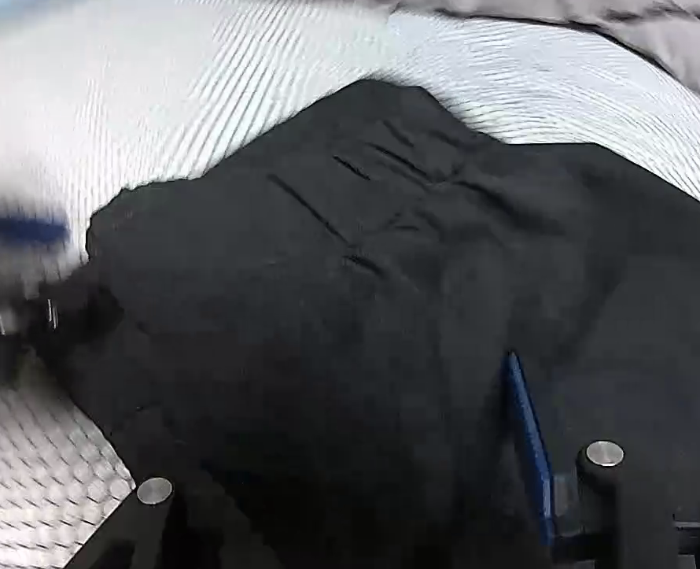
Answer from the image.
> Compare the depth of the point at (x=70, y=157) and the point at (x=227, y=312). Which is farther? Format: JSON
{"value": "point at (x=70, y=157)"}
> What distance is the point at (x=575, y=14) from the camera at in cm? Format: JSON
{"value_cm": 48.5}
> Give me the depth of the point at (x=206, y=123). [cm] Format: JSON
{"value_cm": 30.9}
